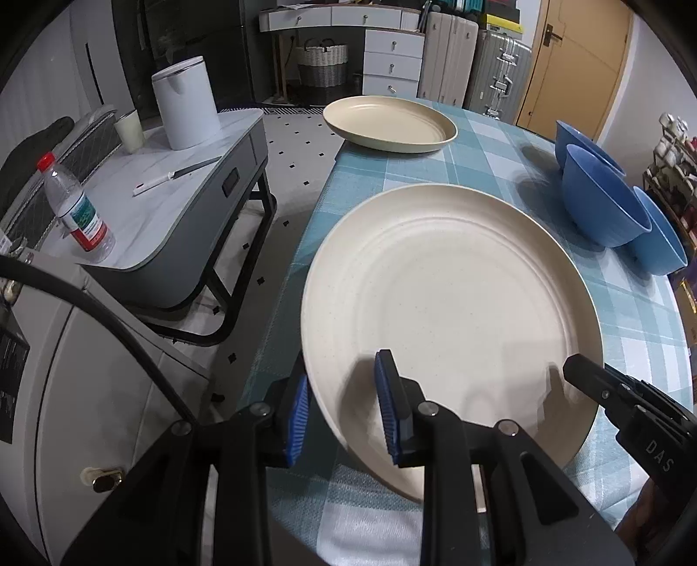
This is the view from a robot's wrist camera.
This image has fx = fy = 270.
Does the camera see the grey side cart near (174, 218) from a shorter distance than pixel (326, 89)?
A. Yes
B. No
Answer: A
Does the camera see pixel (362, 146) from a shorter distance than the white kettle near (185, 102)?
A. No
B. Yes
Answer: B
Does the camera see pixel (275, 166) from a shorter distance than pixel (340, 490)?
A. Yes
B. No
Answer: B
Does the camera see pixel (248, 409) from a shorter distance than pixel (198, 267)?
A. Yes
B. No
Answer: A
